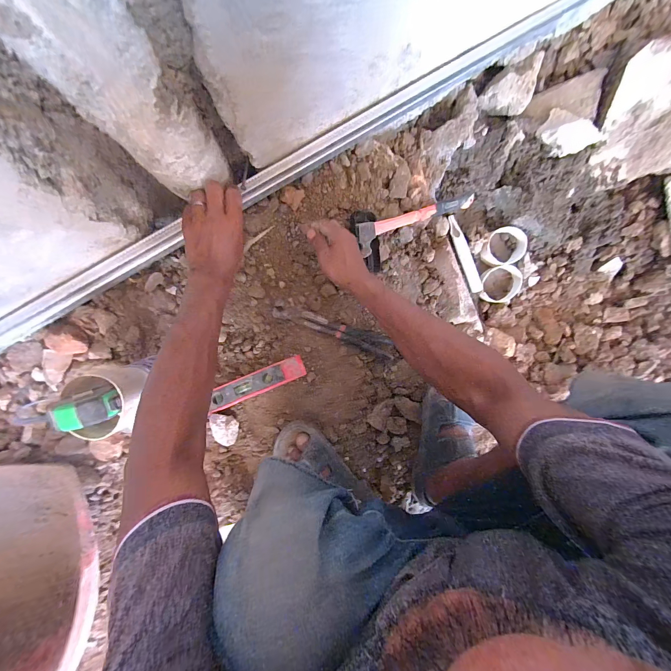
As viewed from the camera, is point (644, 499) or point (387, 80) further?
point (387, 80)

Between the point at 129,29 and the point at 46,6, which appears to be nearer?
the point at 46,6

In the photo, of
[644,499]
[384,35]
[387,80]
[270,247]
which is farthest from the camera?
[270,247]

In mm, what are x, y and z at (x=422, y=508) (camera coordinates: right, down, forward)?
(180, 359, 620)

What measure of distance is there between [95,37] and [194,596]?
1.214 feet

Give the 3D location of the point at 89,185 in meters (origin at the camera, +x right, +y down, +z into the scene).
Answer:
(-0.248, -0.151, 0.300)

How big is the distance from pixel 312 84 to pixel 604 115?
0.67 meters

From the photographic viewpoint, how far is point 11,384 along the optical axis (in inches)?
20.35

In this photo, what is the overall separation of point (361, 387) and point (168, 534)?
402mm

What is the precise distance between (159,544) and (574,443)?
0.33 meters

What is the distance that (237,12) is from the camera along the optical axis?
0.679 feet

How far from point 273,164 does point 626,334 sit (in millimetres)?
843

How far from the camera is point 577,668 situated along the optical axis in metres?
0.16

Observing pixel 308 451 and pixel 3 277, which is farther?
pixel 308 451

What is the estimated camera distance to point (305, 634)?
18.6 centimetres

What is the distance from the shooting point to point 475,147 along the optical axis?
661 millimetres

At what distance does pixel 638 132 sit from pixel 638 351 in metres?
0.46

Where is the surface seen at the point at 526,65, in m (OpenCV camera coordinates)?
(0.393, -0.554, 0.613)

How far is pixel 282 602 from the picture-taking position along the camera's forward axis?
193mm

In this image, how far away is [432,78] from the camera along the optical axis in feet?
1.45

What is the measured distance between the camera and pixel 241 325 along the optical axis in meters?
0.54

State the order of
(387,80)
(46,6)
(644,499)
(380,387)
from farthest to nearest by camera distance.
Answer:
(380,387), (387,80), (644,499), (46,6)

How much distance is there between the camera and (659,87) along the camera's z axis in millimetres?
578
